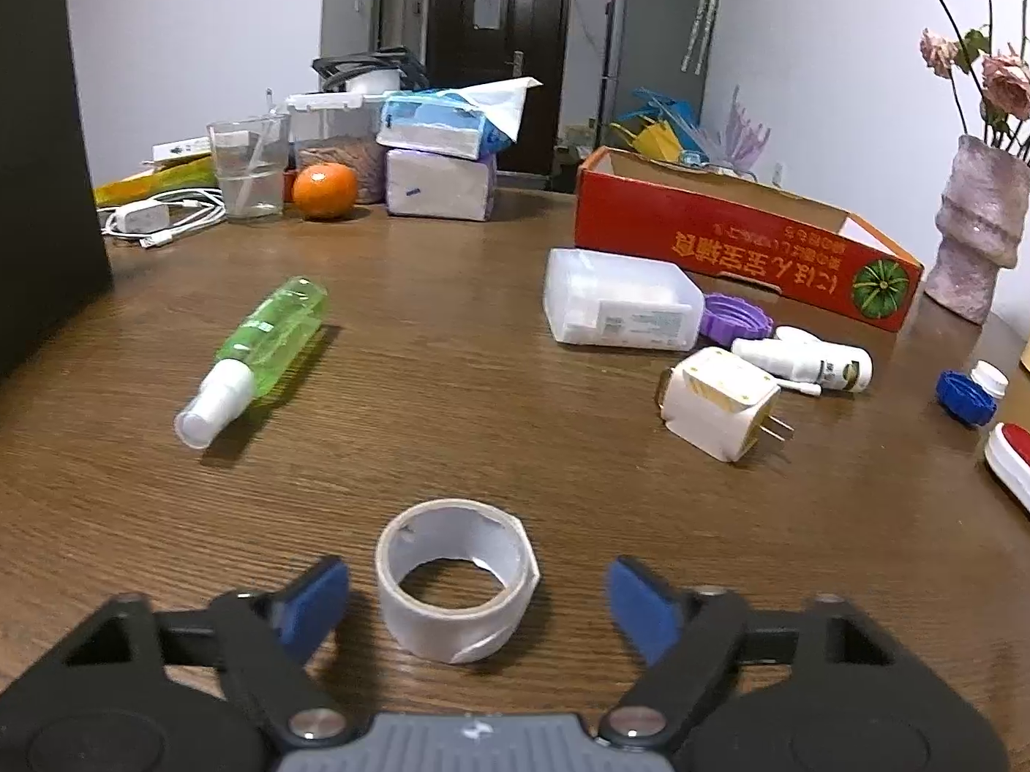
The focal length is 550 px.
the spot where the orange located at (325,188) is: what camera-relative move (left/right, up/down, forward/back) gets the red cardboard box located at (715,224) there? Give it in m. Count right and up and forward as positive.
(-0.338, +0.057, +0.066)
Up or down in the image: which way must the tape roll move to reach the orange located at (325,188)?
up
Is the tape roll narrow enough to fit between fingers that open to 0.03 metres?
no
Regarding the picture, is the tape roll down or up from the plastic container located at (598,297)?
down
To place the tape roll at the red cardboard box located at (715,224), which direction across the image would it travel, left or right?
right
Given that the plastic container located at (598,297) won't move, must the orange located at (325,188) go left or right to reach it?
right
If the robot picked up the orange located at (325,188) and carried it to the tape roll, would that object end up farther from the camera or closer to it than where it started?
closer
